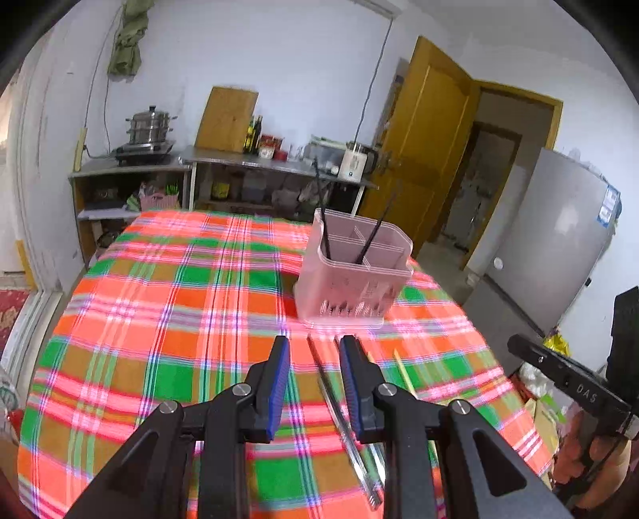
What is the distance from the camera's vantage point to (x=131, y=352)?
22.3 centimetres

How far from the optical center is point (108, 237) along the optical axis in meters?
1.091

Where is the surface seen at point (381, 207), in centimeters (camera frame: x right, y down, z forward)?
(47.7, -53.7, 172.5)

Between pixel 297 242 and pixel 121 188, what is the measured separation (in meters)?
1.246

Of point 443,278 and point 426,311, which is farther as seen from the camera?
point 443,278

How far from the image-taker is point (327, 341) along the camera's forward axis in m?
0.340

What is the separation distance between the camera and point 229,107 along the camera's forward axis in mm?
1222

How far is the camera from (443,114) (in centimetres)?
138.8

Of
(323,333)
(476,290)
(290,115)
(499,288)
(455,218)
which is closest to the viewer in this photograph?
(323,333)

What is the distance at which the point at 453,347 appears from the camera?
390 millimetres

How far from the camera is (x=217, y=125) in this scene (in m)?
1.269

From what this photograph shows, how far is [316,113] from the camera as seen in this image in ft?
4.835

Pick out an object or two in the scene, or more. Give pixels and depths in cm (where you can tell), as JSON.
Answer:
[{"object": "silvery chopstick", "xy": [336, 412], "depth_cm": 25.2}, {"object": "grey fridge", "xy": [559, 239]}, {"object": "yellow door", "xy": [431, 151], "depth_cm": 157.2}, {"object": "counter", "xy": [276, 163], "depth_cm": 130.6}, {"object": "kettle", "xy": [354, 161], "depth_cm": 134.9}, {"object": "steamer pot", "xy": [149, 127], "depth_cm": 89.0}]

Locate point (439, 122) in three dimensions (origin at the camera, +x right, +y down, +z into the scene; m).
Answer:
(0.935, -1.199, 1.425)

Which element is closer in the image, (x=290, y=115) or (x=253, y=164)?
(x=253, y=164)

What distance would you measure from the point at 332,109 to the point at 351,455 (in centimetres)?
192.1

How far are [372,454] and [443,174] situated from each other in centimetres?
213.9

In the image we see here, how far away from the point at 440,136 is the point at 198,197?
184.0cm
